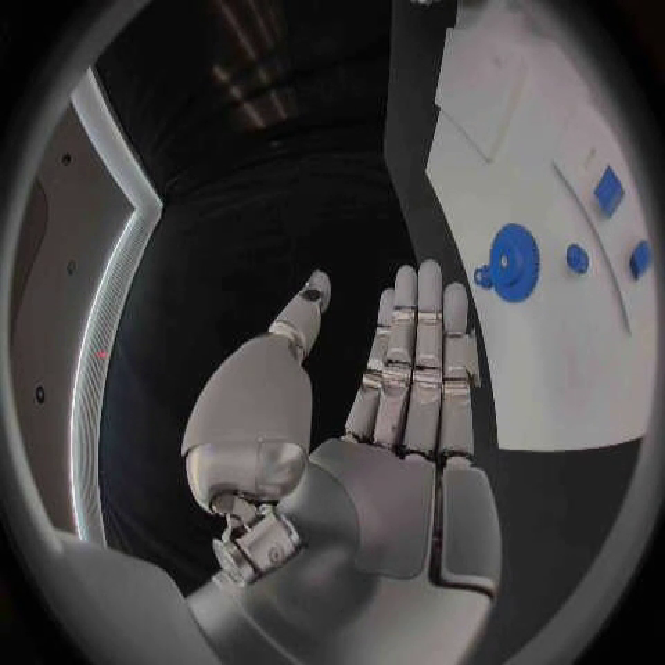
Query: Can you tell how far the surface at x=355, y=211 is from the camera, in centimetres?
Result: about 79.5 centimetres
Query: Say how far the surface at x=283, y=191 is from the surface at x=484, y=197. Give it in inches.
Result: about 39.1 inches
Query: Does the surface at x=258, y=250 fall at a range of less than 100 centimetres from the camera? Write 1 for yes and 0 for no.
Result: 1
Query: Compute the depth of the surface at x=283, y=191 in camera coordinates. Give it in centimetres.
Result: about 89.3 centimetres
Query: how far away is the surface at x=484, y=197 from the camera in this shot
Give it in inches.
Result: about 5.8 inches
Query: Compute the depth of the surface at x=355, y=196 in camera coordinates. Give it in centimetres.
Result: about 82.1 centimetres
